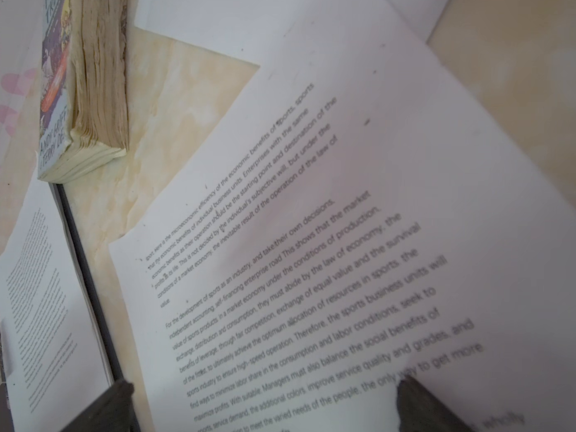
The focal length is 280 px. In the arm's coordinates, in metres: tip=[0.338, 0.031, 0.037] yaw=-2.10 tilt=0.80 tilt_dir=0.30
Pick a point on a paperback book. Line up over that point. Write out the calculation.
Paperback book: pixel (84, 95)
Spot straight below the gripper: (304, 365)
Error right in the picture ≈ -0.145 m
Error up in the picture ≈ 0.141 m
Picture right, in the arm's axes = (cos(yaw), sin(yaw)) = (cos(-2.10), sin(-2.10)) = (-0.505, -0.863)
Picture up, in the arm's axes = (-sin(yaw), cos(yaw)) = (0.863, -0.505)
Move = error right × picture right + error up × picture up = -0.145 × (-0.505, -0.863) + 0.141 × (0.863, -0.505) = (0.195, 0.054) m
Goal = tip + move = (0.338, 0.031) + (0.195, 0.054) = (0.533, 0.085) m
Distance to move = √(0.195² + 0.054²) = 0.202 m
Already lined up (within 0.02 m)? 0.202 ≥ 0.02, so no
